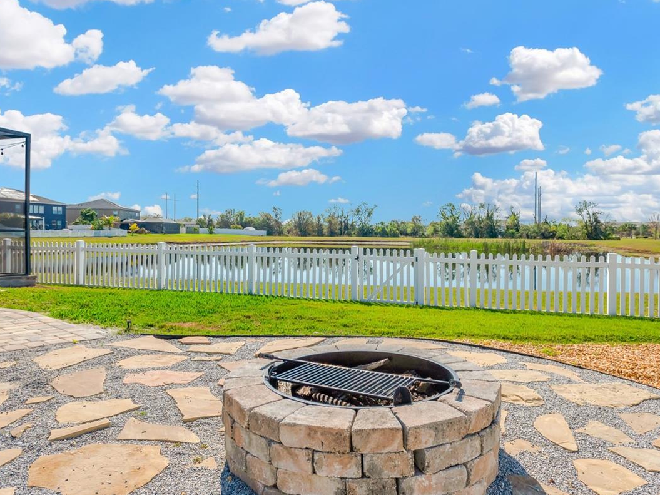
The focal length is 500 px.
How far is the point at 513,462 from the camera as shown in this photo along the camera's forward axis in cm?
290

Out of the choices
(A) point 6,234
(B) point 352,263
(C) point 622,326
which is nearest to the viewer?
(C) point 622,326

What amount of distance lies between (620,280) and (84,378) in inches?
293

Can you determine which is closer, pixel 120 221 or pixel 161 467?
pixel 161 467

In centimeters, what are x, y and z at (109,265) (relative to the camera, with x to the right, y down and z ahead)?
(-481, 38, 1134)

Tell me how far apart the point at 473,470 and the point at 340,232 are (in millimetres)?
39204

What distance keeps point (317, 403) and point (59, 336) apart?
429 centimetres

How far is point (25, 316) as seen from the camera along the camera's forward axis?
6990 mm

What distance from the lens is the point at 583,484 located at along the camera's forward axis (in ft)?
8.72

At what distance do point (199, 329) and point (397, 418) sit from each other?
448 cm

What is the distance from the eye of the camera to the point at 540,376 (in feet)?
14.6

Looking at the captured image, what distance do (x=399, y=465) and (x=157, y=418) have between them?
1.91 metres

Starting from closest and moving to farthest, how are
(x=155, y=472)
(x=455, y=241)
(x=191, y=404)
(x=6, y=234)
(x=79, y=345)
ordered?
1. (x=155, y=472)
2. (x=191, y=404)
3. (x=79, y=345)
4. (x=6, y=234)
5. (x=455, y=241)

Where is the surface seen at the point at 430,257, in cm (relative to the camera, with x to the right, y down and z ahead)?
(176, 18, 864)

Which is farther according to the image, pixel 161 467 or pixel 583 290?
pixel 583 290

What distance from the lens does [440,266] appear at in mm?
8555

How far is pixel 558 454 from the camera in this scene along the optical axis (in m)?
2.98

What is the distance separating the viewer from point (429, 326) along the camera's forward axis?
260 inches

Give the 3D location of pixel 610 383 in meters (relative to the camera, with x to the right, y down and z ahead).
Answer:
(2.49, 1.21, 4.30)

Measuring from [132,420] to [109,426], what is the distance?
140 millimetres

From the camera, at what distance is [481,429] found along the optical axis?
100 inches

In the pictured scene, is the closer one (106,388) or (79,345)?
(106,388)

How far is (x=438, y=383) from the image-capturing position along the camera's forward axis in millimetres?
3020
